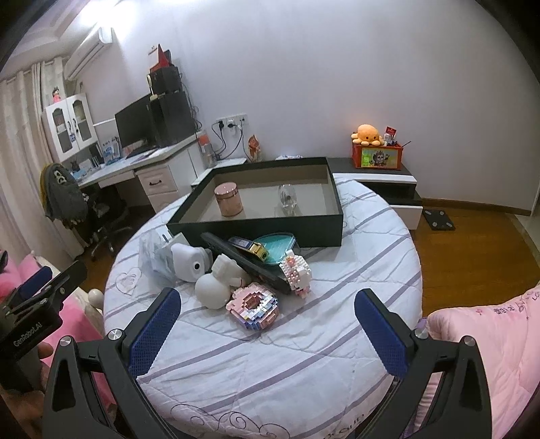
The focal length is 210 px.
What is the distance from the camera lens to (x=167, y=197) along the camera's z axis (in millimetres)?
1271

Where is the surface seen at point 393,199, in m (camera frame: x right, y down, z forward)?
(0.769, -0.193, 1.078)

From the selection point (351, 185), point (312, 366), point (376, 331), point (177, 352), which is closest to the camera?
point (376, 331)

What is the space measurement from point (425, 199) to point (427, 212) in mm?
145

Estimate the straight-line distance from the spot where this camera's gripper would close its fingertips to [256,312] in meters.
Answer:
0.097

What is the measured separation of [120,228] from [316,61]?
7.920 feet

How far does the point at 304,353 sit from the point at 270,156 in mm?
1502

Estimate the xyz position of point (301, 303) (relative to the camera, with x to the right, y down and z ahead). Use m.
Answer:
(0.042, 0.084, 0.231)

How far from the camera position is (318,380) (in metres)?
0.155

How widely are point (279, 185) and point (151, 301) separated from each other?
14.19 inches

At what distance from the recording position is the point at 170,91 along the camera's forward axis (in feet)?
3.531

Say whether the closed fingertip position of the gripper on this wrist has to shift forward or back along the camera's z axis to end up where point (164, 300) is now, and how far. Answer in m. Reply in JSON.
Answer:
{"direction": "back", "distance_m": 0.038}

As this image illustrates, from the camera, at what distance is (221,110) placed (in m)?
1.346

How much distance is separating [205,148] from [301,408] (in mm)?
1587

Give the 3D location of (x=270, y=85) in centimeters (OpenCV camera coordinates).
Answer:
(2.9, -99.6, 116.9)

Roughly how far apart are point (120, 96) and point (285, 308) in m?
2.286

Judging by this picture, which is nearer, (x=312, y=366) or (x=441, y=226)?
(x=312, y=366)

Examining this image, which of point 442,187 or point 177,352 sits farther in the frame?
point 442,187

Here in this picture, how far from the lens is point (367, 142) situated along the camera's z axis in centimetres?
107.5

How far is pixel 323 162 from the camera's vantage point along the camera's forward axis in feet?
1.452

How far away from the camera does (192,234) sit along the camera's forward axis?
1.068ft

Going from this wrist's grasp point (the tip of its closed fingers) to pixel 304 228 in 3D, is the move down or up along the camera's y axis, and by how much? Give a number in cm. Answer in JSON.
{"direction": "up", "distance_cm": 4.0}

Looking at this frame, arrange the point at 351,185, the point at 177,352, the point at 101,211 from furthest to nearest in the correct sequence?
the point at 101,211
the point at 351,185
the point at 177,352

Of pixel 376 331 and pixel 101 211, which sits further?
pixel 101 211

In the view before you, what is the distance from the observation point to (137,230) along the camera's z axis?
186.0 centimetres

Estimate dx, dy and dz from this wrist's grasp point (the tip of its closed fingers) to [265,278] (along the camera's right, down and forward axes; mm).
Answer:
(-2, 17, 106)

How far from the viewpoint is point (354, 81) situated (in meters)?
1.020
